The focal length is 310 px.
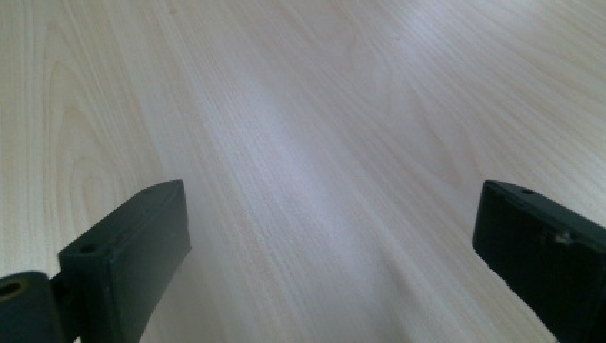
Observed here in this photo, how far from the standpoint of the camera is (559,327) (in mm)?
70

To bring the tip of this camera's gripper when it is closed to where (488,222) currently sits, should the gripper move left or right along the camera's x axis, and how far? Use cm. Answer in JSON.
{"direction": "right", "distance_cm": 4.5}

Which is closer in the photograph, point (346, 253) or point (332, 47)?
point (346, 253)

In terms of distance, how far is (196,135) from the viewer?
0.171 m

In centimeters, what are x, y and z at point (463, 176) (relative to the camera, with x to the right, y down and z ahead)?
(8.4, 0.3, 16.2)

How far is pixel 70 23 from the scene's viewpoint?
0.214m

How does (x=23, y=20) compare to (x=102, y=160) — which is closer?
(x=102, y=160)

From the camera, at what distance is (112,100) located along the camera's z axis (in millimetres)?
182

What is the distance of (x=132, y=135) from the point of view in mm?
171

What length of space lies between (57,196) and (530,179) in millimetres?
241

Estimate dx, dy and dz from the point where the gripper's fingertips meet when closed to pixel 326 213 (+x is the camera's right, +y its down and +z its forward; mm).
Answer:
(3, 14, 38)

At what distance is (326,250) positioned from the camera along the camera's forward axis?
14.2 centimetres

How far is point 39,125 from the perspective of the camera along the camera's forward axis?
0.173 m

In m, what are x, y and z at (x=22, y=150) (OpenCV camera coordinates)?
(-0.150, -0.011, 0.165)

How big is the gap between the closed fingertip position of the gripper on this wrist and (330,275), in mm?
46

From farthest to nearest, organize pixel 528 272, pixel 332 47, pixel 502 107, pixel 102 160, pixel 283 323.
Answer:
1. pixel 332 47
2. pixel 502 107
3. pixel 102 160
4. pixel 283 323
5. pixel 528 272

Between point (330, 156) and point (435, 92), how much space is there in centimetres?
8.1

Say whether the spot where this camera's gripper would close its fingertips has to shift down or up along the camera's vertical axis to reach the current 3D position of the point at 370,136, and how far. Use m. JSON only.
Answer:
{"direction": "up", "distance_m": 0.026}

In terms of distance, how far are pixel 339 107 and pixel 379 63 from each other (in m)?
0.047

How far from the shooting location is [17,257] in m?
0.138

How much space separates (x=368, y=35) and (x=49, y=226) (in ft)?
0.705

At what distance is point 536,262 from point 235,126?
14.6cm

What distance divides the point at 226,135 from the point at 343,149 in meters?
0.065

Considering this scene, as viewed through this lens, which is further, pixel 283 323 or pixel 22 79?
pixel 22 79

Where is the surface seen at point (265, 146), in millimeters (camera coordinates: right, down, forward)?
(-20, -13, 168)

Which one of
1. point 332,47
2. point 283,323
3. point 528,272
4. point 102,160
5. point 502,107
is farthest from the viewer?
point 332,47

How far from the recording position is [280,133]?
17.3cm
